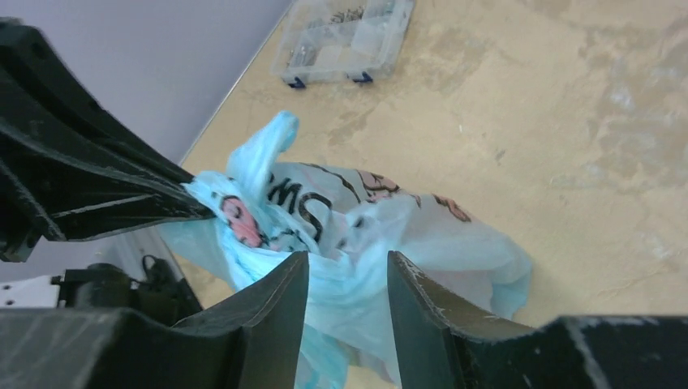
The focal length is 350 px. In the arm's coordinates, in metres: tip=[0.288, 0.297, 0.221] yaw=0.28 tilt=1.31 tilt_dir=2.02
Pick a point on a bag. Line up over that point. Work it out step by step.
Bag: at (335, 212)
Where the gripper would land: (364, 269)
Gap right in the picture: about -0.033 m
Gap up in the picture: about 0.045 m
Picture right, in the arm's axes = (cos(yaw), sin(yaw)) = (cos(0.28), sin(0.28)) = (0.961, 0.276)
Picture up, in the arm's axes = (-sin(yaw), cos(yaw)) = (-0.276, 0.961)
Move = gap right * picture right + gap up * picture up = -0.033 * (0.961, 0.276) + 0.045 * (-0.276, 0.961) = (-0.044, 0.034) m
Goal = tip + move = (0.288, 0.297) + (-0.044, 0.034) = (0.244, 0.331) m
Length of the move = sqrt((-0.044)^2 + 0.034^2) = 0.056 m
Lined up before moving (within 0.02 m)? 0.056 >= 0.02, so no
